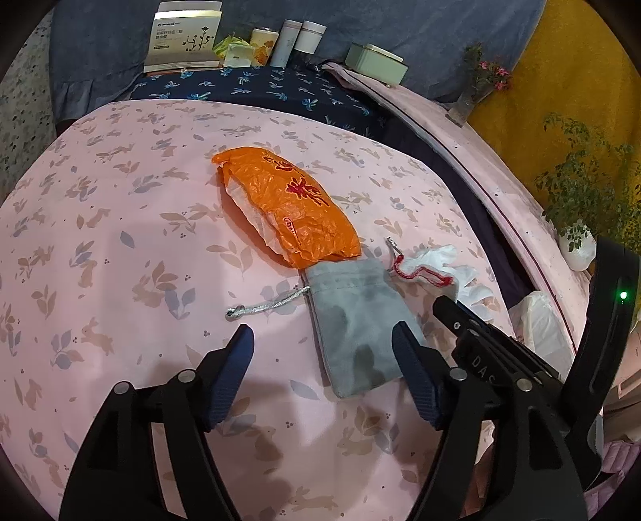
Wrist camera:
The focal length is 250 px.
Locate a navy floral cloth and estimate the distance from the camera (inches). (256, 86), 18.4 in
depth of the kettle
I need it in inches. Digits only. Kettle not found
Locate the flat grey drawstring pouch with one point. (356, 316)
